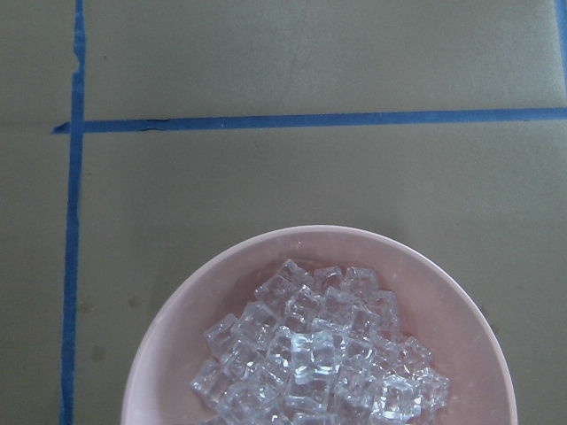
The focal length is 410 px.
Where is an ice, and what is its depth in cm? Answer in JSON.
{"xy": [211, 382], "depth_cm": 26.7}
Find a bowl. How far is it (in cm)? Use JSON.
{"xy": [439, 314], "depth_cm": 24.6}
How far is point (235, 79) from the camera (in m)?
0.334
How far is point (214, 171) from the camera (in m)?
0.324
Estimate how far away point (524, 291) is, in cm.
32.1
